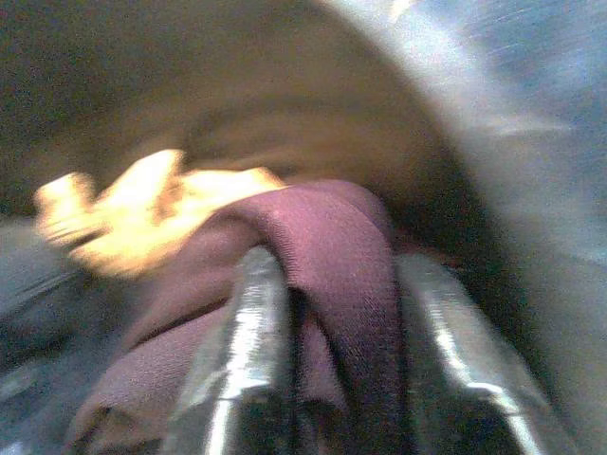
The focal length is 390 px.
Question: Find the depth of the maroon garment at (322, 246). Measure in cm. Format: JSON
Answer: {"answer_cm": 8.2}

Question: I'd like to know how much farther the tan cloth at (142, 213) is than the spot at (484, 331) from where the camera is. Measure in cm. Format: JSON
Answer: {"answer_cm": 15.9}

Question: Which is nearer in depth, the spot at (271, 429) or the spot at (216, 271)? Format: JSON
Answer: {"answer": "spot at (271, 429)"}

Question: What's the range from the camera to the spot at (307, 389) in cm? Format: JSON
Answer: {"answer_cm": 7.2}

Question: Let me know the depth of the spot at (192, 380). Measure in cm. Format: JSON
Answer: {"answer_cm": 6.2}

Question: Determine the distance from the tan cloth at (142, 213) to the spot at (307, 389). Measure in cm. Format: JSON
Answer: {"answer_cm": 18.3}

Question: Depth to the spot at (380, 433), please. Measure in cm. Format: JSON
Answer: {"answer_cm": 7.6}

